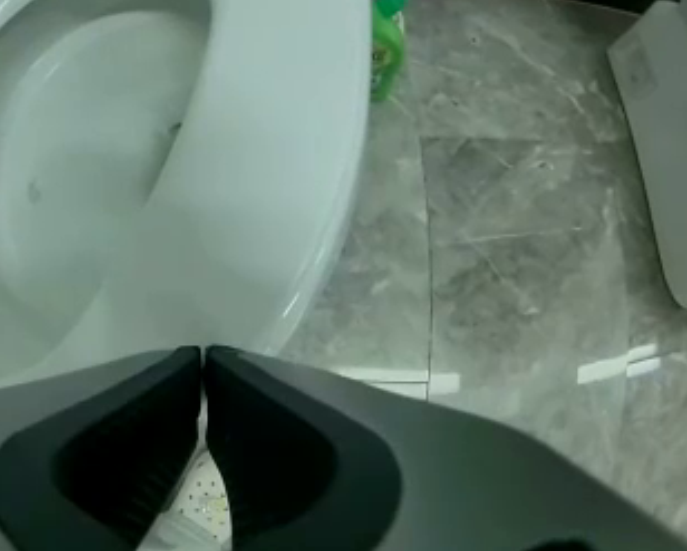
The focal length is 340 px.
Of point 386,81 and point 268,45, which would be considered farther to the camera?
point 386,81

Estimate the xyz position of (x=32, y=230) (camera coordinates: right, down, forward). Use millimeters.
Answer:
(-276, -24, 219)

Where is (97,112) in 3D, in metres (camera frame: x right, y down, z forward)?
(-0.256, -0.168, 0.264)

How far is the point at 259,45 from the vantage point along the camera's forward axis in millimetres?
143

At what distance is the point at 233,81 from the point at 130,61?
233 mm

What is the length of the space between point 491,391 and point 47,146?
710mm

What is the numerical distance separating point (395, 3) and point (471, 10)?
0.418 metres

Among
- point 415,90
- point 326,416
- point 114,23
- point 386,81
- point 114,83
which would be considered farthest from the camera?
point 415,90

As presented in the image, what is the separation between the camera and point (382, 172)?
57.7 cm

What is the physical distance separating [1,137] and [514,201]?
0.741 meters

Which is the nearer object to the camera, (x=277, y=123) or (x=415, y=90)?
(x=277, y=123)

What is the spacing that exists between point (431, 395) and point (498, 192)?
0.343 m

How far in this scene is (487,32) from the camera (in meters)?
0.642

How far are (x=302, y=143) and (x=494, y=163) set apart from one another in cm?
55.8

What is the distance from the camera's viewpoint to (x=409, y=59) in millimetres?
608

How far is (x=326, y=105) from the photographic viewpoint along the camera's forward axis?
5.86 inches

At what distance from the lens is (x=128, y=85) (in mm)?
275

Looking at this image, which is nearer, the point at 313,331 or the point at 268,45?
the point at 268,45

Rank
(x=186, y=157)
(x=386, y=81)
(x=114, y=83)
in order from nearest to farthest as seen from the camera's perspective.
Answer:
(x=186, y=157) < (x=114, y=83) < (x=386, y=81)

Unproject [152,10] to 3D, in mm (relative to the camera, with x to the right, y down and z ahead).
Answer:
(-163, -248, 215)

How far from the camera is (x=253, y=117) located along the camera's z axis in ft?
0.470

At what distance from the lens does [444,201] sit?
0.586 meters

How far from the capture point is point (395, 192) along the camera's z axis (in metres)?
0.577
